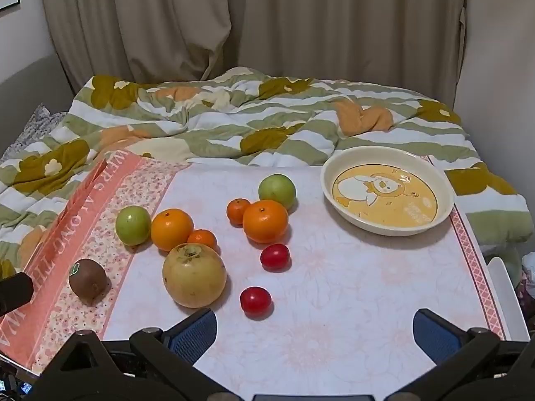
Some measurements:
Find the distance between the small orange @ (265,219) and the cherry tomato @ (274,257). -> The direct distance between the small orange @ (265,219) and the cherry tomato @ (274,257) works out to 4.8cm.
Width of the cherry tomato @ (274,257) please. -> The breadth of the cherry tomato @ (274,257) is about 3.5cm.
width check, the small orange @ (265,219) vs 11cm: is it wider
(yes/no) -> no
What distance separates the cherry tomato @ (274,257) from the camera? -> Seen from the camera, the cherry tomato @ (274,257) lies at a depth of 35.9cm.
